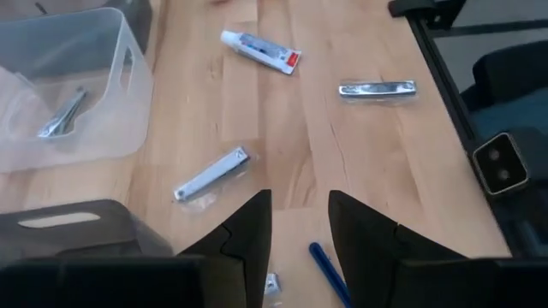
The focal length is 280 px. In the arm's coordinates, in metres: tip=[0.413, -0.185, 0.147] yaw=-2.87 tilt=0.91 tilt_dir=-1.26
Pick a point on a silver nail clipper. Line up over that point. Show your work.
Silver nail clipper: at (211, 174)
Where the gripper would land: (298, 271)
Error right in the picture ≈ -0.080 m
Error up in the picture ≈ 0.088 m
Picture right, in the arm's axes = (cos(yaw), sin(yaw)) = (cos(-2.87), sin(-2.87)) = (-0.963, -0.268)
Picture up, in the arm's axes = (-sin(yaw), cos(yaw)) = (0.268, -0.963)
Move = error right × picture right + error up × picture up = -0.080 × (-0.963, -0.268) + 0.088 × (0.268, -0.963) = (0.101, -0.063) m
Goal = tip + move = (0.413, -0.185) + (0.101, -0.063) = (0.514, -0.248) m
Length of the move = √(0.101² + (-0.063)²) = 0.119 m
Lined up already (within 0.02 m)? 0.119 ≥ 0.02, so no
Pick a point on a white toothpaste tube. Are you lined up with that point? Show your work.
White toothpaste tube: at (261, 50)
Where the gripper would land: (298, 271)
Error right in the picture ≈ -0.034 m
Error up in the picture ≈ 0.248 m
Picture right, in the arm's axes = (cos(yaw), sin(yaw)) = (cos(-2.87), sin(-2.87)) = (-0.963, -0.268)
Picture up, in the arm's axes = (-sin(yaw), cos(yaw)) = (0.268, -0.963)
Move = error right × picture right + error up × picture up = -0.034 × (-0.963, -0.268) + 0.248 × (0.268, -0.963) = (0.099, -0.230) m
Goal = tip + move = (0.413, -0.185) + (0.099, -0.230) = (0.512, -0.415) m
Length of the move = √(0.099² + (-0.230)²) = 0.250 m
Lined up (within 0.02 m)? 0.250 ≥ 0.02, so no
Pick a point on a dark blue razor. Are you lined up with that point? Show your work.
Dark blue razor: at (330, 273)
Where the gripper would land: (298, 271)
Error right in the picture ≈ 0.025 m
Error up in the picture ≈ -0.003 m
Picture right, in the arm's axes = (cos(yaw), sin(yaw)) = (cos(-2.87), sin(-2.87)) = (-0.963, -0.268)
Picture up, in the arm's axes = (-sin(yaw), cos(yaw)) = (0.268, -0.963)
Move = error right × picture right + error up × picture up = 0.025 × (-0.963, -0.268) + (-0.003) × (0.268, -0.963) = (-0.025, -0.004) m
Goal = tip + move = (0.413, -0.185) + (-0.025, -0.004) = (0.388, -0.189) m
Length of the move = √((-0.025)² + (-0.004)²) = 0.025 m
Lined up (within 0.02 m)? 0.025 ≥ 0.02, so no
